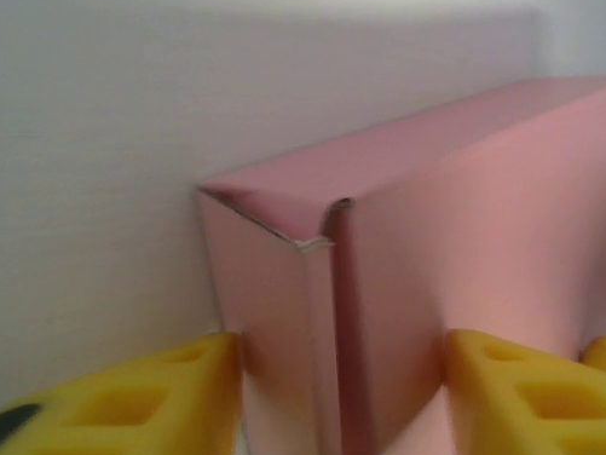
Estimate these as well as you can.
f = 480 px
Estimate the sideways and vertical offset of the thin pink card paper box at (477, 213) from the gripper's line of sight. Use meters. right: 0.027 meters and up: 0.026 meters
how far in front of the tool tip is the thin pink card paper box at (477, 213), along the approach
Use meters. around 0.011 meters
